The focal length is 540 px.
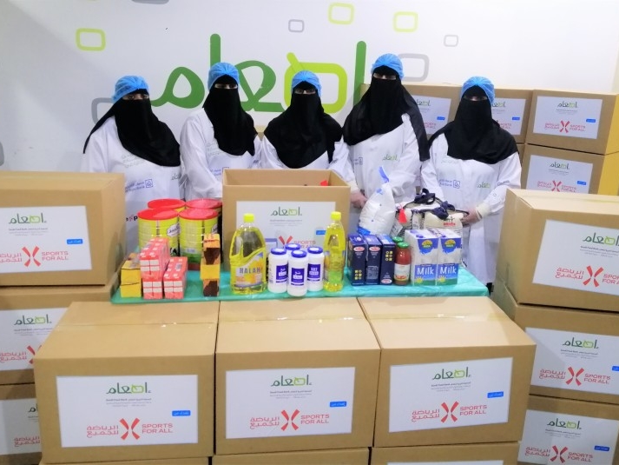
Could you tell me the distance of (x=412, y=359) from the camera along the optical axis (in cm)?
152

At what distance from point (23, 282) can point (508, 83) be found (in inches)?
126

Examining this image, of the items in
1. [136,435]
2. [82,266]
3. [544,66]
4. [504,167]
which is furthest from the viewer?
[544,66]

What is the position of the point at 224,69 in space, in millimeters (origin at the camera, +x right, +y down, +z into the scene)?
(-426, -813, 2691)

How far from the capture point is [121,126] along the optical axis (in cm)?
257

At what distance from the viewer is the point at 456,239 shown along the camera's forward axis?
1851 millimetres

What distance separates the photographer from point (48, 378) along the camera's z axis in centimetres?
141

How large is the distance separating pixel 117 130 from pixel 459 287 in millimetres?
1745

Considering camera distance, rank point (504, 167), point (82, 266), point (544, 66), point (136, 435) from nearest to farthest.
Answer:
1. point (136, 435)
2. point (82, 266)
3. point (504, 167)
4. point (544, 66)

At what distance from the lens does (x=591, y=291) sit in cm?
179

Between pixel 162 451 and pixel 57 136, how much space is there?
239 centimetres

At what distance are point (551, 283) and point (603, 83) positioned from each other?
236 centimetres

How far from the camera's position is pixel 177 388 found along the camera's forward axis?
146 centimetres

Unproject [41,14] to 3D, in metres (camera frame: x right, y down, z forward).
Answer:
(-1.53, -1.24, 3.07)

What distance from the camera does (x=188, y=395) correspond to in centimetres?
146

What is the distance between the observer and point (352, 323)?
163cm

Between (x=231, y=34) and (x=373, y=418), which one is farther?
(x=231, y=34)

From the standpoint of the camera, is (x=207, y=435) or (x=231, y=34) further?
(x=231, y=34)

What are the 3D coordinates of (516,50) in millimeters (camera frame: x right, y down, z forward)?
(1375, -1207, 3579)

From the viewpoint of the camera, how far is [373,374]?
151cm

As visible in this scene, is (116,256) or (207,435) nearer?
(207,435)

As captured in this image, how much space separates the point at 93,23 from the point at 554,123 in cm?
273

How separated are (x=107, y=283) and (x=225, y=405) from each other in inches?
25.0
